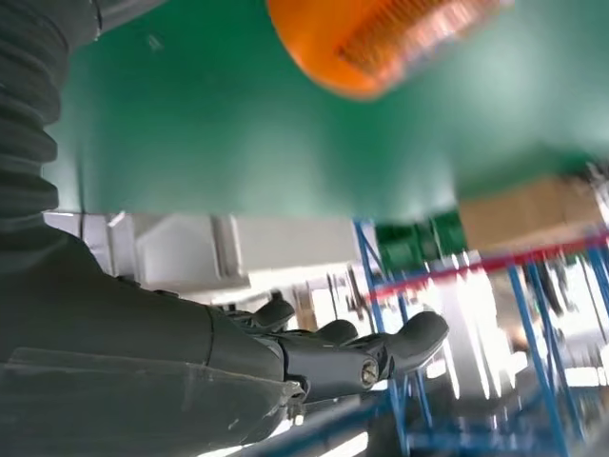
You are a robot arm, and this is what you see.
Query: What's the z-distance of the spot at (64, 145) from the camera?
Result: Roughly 37.0 centimeters.
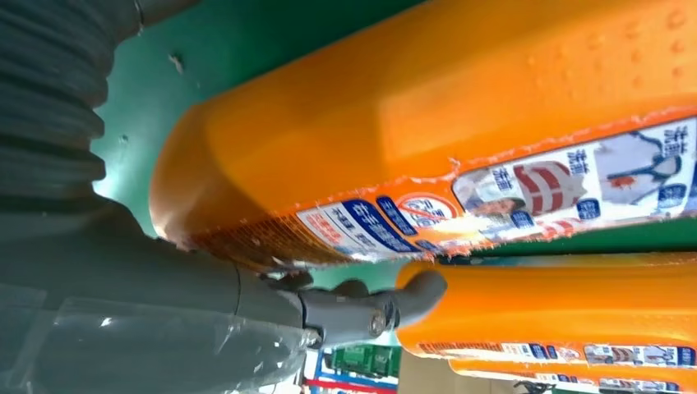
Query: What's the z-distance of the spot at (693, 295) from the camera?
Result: Roughly 18.3 centimeters.
